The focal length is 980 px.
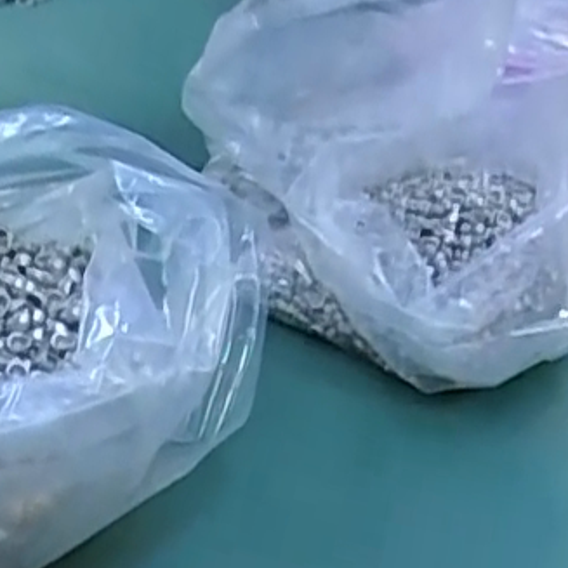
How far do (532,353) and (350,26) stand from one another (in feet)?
0.97

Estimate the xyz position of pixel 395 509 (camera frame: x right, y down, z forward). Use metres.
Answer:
(0.054, 0.109, 0.480)

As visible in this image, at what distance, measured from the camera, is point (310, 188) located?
1.903ft

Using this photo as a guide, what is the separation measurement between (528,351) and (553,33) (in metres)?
0.31

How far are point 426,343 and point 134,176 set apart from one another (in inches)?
6.61

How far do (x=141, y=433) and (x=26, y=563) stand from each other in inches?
2.84

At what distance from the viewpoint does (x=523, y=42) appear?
69.8 centimetres

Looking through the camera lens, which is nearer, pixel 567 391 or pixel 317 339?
pixel 567 391

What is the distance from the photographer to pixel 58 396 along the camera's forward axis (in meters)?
0.40

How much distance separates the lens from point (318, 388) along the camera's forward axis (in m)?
0.55

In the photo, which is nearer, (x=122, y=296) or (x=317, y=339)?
(x=122, y=296)

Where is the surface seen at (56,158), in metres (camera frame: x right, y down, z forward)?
(-0.109, -0.060, 0.467)

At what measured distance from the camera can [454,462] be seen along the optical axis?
504 mm

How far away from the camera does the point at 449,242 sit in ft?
1.78

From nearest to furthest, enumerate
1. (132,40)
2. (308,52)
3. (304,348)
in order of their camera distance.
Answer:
(304,348), (308,52), (132,40)

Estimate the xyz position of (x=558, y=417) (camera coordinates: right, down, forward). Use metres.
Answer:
(0.142, 0.069, 0.518)

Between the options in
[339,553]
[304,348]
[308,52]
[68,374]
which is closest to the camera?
[68,374]

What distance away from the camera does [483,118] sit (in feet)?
1.99

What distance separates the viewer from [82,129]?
481mm

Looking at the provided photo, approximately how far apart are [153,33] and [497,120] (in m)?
0.69

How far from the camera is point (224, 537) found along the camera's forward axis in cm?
45.5

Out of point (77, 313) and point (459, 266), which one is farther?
point (459, 266)

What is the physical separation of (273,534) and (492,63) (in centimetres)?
31.1
